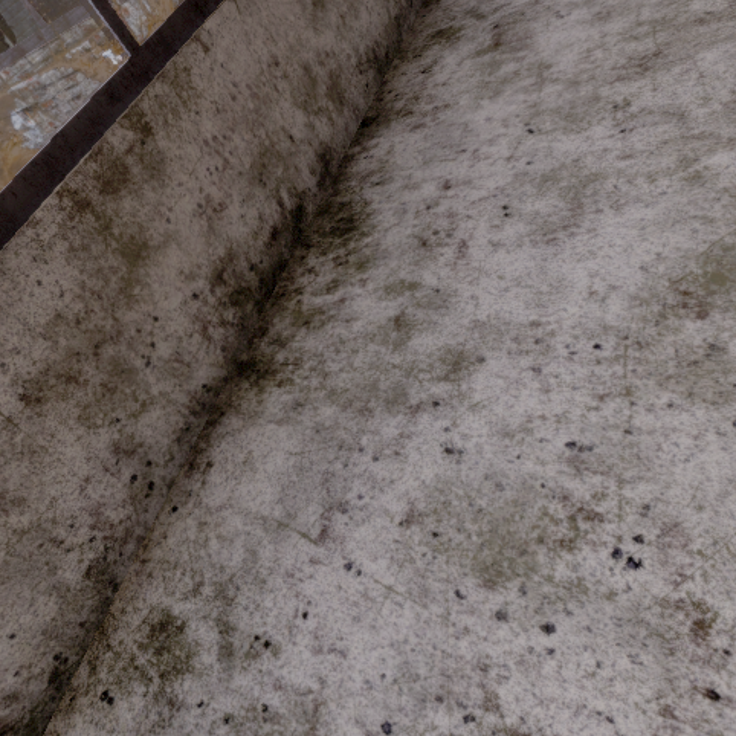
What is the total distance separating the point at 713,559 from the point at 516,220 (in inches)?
43.1

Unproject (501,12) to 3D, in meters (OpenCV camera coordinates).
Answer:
(0.68, -1.82, 2.50)

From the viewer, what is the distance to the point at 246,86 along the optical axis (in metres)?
1.76

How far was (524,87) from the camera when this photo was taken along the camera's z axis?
2.04m

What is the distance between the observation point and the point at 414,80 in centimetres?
248

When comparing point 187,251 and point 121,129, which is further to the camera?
point 187,251

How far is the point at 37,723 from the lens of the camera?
4.13 feet

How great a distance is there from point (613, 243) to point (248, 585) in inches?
54.3

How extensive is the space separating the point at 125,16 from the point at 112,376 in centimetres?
386

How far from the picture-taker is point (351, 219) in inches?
79.5

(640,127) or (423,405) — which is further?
(640,127)

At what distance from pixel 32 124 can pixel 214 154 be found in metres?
5.52

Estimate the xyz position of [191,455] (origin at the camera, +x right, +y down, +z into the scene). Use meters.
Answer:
(-0.60, 0.29, 1.63)

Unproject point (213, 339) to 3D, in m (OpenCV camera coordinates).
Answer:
(-0.55, -0.10, 1.70)

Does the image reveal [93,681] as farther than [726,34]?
No

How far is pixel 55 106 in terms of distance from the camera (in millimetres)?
5083

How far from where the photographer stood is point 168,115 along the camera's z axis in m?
1.48

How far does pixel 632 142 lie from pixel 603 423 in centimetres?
102

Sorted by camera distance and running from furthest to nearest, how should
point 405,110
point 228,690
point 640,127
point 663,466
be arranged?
point 405,110, point 640,127, point 228,690, point 663,466

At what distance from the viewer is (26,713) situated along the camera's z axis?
1.24 m

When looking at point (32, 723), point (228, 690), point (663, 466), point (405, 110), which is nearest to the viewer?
point (663, 466)

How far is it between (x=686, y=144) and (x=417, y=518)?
1382 mm

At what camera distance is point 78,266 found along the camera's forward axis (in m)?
1.27
